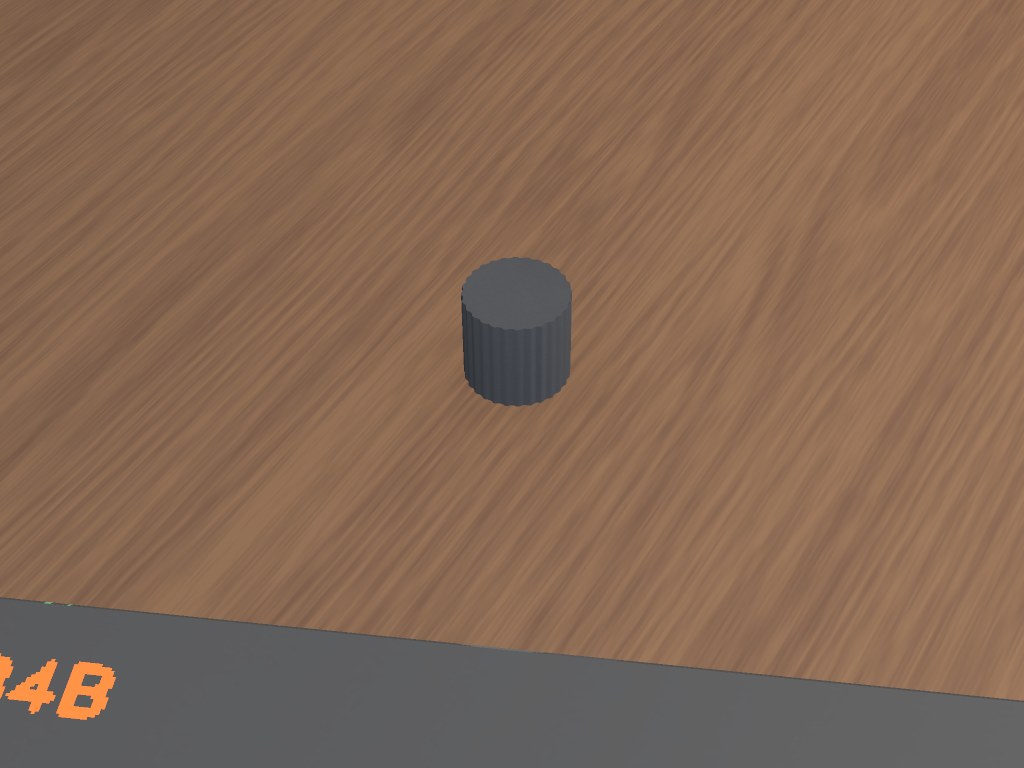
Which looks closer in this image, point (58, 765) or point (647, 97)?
point (58, 765)

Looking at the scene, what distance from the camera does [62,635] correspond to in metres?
0.175

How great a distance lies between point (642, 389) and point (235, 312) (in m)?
0.107

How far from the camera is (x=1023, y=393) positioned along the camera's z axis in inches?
16.83

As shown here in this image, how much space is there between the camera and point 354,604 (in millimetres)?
383

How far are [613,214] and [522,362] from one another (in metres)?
0.079

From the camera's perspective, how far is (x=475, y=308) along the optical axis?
1.357 ft

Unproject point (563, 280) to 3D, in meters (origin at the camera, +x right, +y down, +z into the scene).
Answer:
(0.012, -0.025, 0.421)

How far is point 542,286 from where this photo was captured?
0.419 metres

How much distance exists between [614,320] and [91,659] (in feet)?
0.941

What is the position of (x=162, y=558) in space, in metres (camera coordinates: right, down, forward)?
(-0.078, 0.039, 0.393)

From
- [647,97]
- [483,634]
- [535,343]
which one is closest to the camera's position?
[483,634]

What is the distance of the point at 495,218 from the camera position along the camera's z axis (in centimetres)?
47.8

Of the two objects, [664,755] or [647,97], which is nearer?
[664,755]

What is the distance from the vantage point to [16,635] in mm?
175

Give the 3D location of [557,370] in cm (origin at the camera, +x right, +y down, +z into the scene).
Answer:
(1.1, -0.3, 42.4)

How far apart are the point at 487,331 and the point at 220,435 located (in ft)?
0.227

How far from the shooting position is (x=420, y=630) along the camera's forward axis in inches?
14.86

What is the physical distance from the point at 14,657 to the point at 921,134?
1.256 ft

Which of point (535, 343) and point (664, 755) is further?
point (535, 343)

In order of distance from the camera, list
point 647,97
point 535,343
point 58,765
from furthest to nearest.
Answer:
point 647,97
point 535,343
point 58,765

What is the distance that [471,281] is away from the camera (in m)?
0.421

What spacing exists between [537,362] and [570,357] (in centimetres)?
1.7
